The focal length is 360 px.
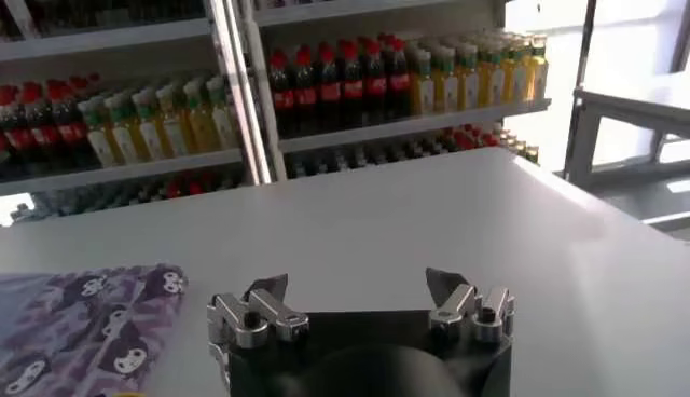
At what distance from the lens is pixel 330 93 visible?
1.06m

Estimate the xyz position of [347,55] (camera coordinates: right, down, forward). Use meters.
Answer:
(-0.004, -0.430, 1.045)

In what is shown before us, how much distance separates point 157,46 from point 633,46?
2.13 metres

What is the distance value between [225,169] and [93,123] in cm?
42.0

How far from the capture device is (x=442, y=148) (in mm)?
1293

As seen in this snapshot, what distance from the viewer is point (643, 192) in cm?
195.4

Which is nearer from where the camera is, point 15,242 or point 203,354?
point 203,354

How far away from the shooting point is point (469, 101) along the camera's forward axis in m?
1.12

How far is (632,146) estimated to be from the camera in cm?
209.0

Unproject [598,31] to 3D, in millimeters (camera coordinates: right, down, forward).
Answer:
(1182, -807, 1676)

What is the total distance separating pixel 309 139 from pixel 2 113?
851mm

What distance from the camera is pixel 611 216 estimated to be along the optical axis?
396 mm

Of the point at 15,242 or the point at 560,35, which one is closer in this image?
the point at 15,242

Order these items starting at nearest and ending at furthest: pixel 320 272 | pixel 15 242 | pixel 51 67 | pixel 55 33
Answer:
1. pixel 320 272
2. pixel 15 242
3. pixel 55 33
4. pixel 51 67

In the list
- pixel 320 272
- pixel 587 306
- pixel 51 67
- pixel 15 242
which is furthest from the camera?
pixel 51 67

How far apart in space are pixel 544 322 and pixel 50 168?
1323mm

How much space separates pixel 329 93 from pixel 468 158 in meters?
0.58

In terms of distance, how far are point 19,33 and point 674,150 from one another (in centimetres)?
300.9

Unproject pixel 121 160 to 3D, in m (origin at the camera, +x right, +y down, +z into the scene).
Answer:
(-0.688, -0.128, 1.071)

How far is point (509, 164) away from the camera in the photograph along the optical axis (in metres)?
0.56

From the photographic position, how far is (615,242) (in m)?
0.35

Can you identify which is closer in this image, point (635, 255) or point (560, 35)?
point (635, 255)

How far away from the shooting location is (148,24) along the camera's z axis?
953 millimetres
